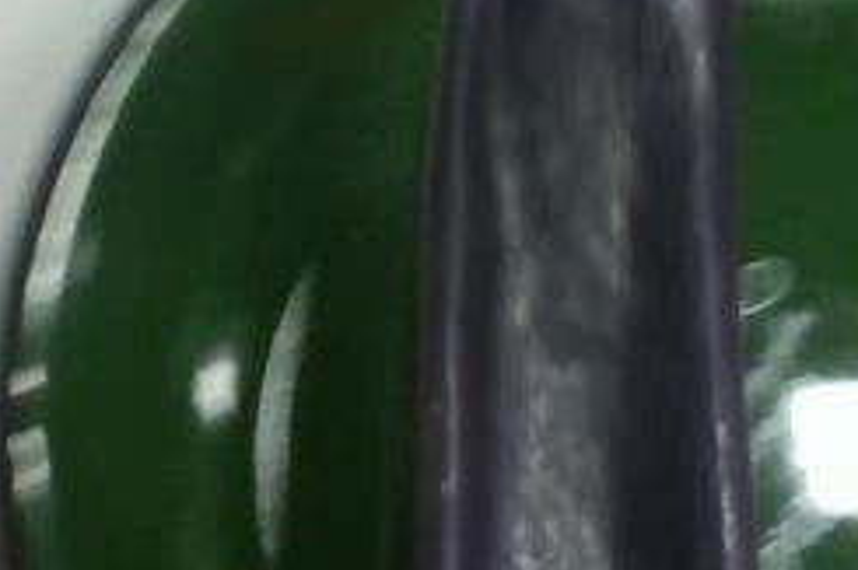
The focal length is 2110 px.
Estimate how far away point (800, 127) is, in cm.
31.3
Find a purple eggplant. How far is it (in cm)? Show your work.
Position in the image: (586, 501)
Opposite edges: (425, 285), (733, 281)
Span in the image = √((733 - 425)² + (285 - 281)²) = 308 px
Actual span ≈ 2.6 cm
Distance from the camera = focal length · actual span / span in the image = 2110 · 2.6 / 308 = 17.8 cm
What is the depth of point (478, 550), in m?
0.168
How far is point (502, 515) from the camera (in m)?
0.169
